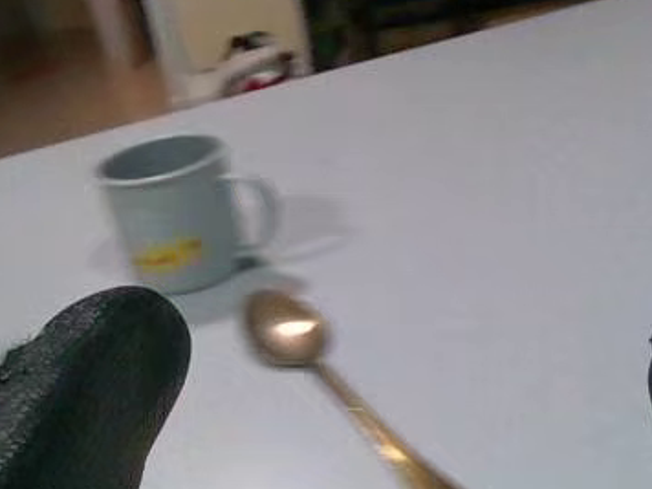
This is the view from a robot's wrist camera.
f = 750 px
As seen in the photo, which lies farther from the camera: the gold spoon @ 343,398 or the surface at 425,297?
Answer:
Probably the surface at 425,297.
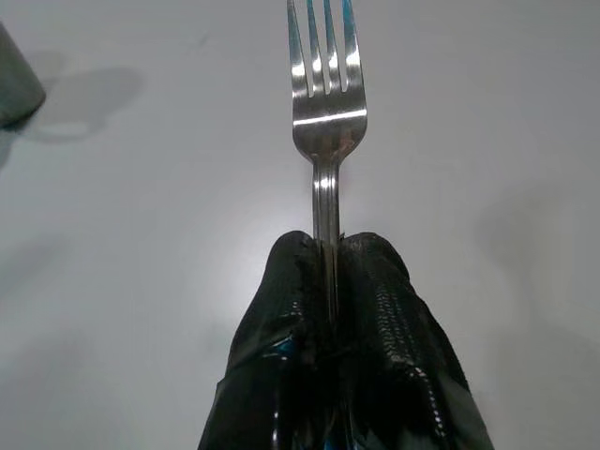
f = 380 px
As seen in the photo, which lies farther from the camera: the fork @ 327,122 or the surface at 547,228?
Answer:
Probably the surface at 547,228.
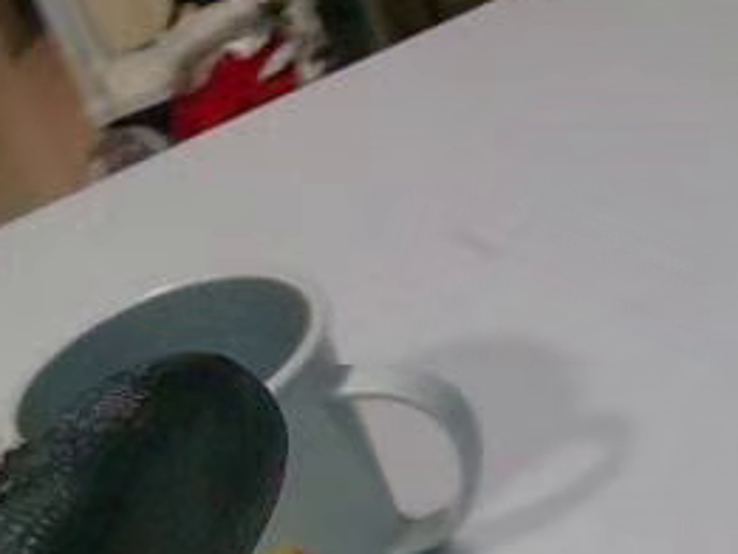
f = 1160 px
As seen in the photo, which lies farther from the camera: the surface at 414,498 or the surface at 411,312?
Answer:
Probably the surface at 411,312.
